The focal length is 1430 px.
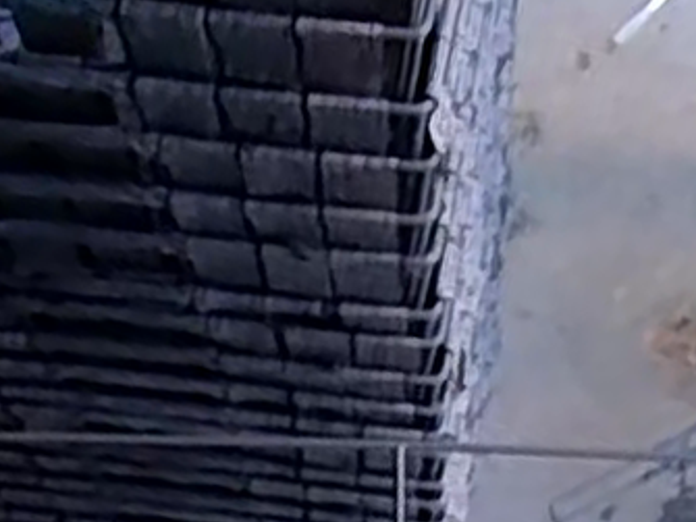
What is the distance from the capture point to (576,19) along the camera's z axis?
1.349m

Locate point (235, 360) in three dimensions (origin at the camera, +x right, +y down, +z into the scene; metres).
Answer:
(-0.044, 0.039, 0.570)

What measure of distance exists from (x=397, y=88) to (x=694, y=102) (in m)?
0.880

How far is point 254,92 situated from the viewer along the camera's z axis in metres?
0.442

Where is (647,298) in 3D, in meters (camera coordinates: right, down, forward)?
(0.237, 0.030, 1.131)

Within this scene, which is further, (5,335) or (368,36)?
(5,335)

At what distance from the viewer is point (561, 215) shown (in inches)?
46.18

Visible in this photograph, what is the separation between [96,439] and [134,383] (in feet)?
0.182

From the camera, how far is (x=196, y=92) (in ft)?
1.458

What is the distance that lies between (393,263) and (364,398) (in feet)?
0.328

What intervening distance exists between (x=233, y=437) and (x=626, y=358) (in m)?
0.548

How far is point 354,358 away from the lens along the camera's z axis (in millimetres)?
555

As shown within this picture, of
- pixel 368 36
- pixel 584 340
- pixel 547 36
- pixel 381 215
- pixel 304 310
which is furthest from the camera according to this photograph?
pixel 547 36

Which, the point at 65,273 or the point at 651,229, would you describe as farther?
the point at 651,229

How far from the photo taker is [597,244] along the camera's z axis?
3.805 ft

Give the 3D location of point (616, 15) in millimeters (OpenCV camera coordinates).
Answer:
(255, -233, 1356)

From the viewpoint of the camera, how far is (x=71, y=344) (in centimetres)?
58.1

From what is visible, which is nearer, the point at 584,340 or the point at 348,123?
the point at 348,123

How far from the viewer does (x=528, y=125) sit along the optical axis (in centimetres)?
124.1

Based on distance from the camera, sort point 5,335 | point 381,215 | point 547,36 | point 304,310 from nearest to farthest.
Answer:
point 381,215, point 304,310, point 5,335, point 547,36

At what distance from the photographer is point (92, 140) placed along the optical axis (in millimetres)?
477

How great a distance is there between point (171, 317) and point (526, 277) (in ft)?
2.040

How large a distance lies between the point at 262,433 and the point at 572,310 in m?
0.552
